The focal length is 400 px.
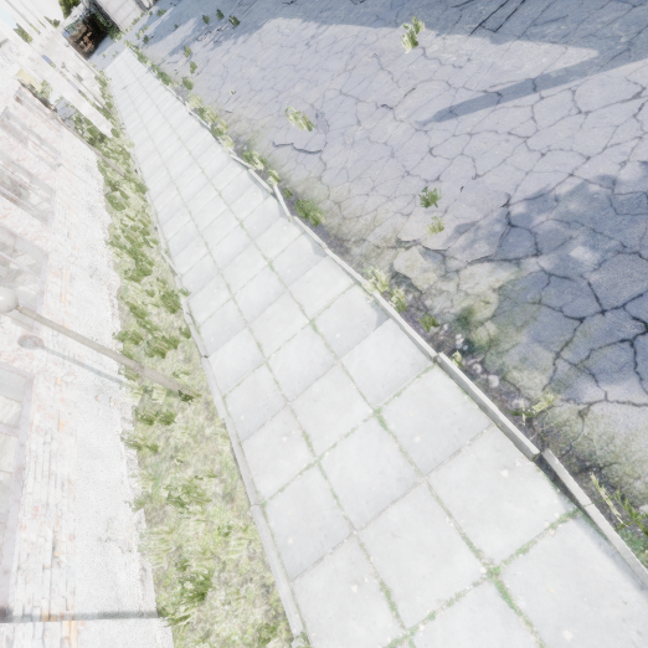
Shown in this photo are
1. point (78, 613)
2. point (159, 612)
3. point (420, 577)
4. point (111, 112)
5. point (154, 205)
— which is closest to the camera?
point (420, 577)

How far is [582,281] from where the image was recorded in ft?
15.6

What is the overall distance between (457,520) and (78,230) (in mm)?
12509

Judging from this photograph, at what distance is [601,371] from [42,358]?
25.9 ft

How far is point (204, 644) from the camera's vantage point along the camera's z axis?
462 cm

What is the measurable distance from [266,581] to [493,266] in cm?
490

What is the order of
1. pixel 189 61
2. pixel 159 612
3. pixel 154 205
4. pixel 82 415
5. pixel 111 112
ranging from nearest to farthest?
pixel 159 612 < pixel 82 415 < pixel 154 205 < pixel 189 61 < pixel 111 112

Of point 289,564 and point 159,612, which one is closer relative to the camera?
point 289,564

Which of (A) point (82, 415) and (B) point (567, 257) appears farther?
(A) point (82, 415)

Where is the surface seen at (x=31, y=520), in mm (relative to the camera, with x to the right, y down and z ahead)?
(-3603, 2413, 4742)

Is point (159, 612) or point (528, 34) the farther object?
point (528, 34)

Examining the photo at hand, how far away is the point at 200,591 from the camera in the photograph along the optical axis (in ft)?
16.5

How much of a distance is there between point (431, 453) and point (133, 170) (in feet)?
53.0

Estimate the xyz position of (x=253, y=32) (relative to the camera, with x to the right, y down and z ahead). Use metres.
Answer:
(-3.03, -12.44, 16.44)

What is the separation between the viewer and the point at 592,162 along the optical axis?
545 cm

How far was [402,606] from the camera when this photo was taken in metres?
4.07

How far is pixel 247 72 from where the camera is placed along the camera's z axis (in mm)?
14322

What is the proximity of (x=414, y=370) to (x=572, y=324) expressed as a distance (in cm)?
181

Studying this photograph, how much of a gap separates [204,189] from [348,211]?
5.73 metres

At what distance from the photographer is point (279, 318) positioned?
6.98 metres

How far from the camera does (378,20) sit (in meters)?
10.9

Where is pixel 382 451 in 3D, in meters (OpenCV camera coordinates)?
(0.70, 1.54, 4.92)

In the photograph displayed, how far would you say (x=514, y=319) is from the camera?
16.2 feet
